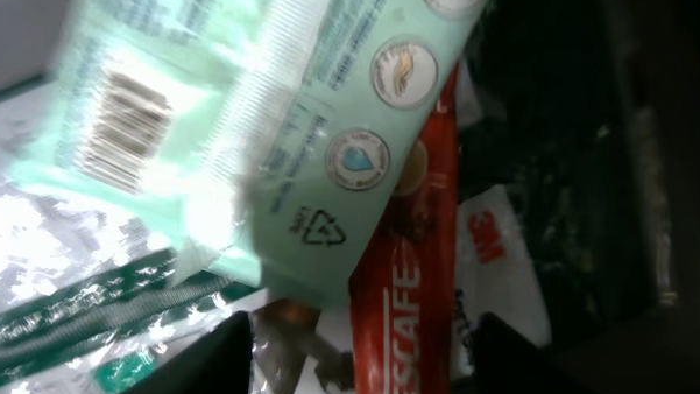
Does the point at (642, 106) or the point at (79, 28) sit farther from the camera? The point at (642, 106).
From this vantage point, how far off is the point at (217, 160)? About 80 mm.
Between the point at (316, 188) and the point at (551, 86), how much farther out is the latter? About 20 mm.
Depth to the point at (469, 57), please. About 98 mm.
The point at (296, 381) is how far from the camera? About 113 mm.
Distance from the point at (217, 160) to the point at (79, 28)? About 35 mm.
